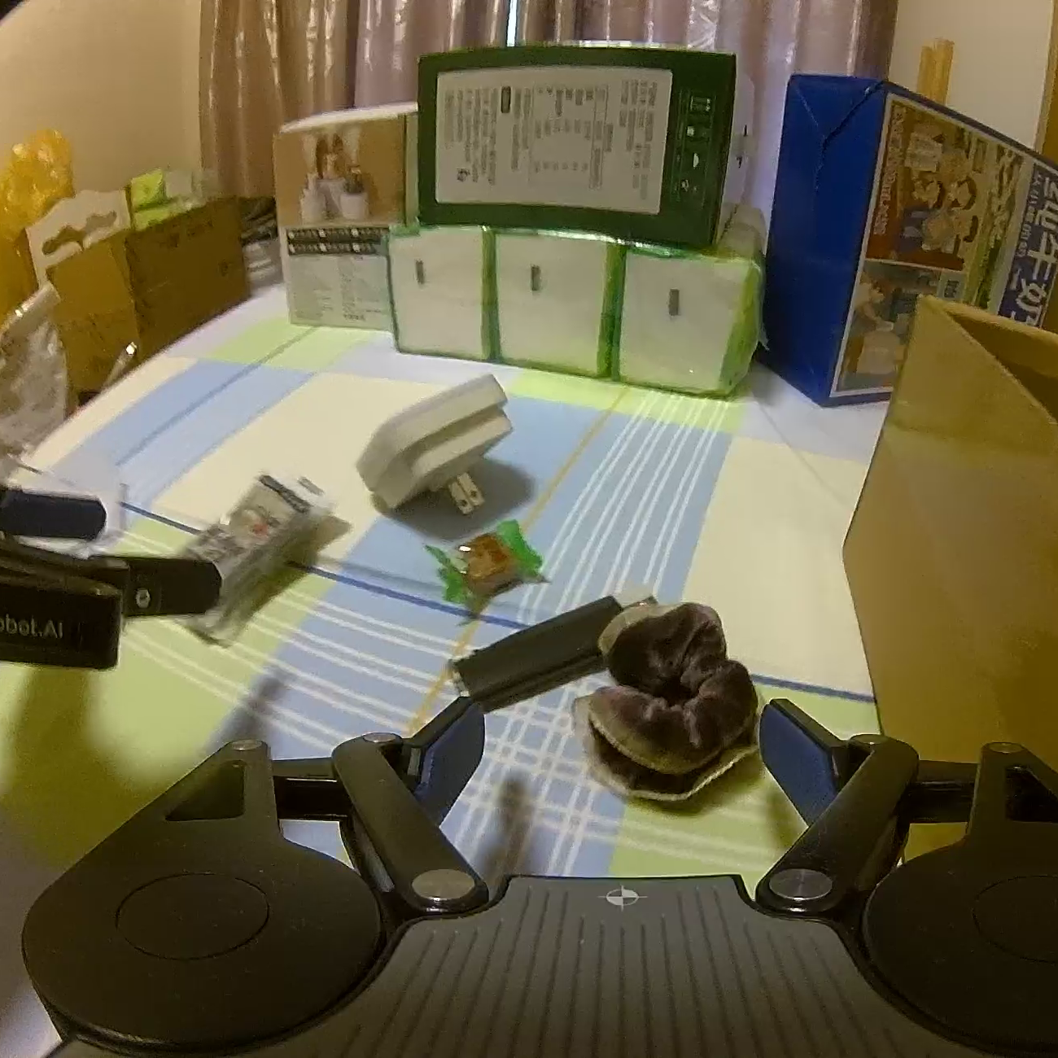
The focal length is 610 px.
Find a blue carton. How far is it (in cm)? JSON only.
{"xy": [908, 245], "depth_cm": 32.7}
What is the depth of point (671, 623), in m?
0.19
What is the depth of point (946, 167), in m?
0.29
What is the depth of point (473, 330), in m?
0.39
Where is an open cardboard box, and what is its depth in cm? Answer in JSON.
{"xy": [1055, 570], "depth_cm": 10.8}
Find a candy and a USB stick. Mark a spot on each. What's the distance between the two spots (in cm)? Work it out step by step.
Candy: pixel (487, 564), depth ≈ 23.6 cm
USB stick: pixel (542, 652), depth ≈ 21.4 cm
Difference in the image plane ≈ 4.0 cm
Depth difference = 23.6 − 21.4 = 2.2 cm
Total distance = √(difference in the image plane² + depth difference²) = √(4.0² + 2.2²) = 4.6 cm
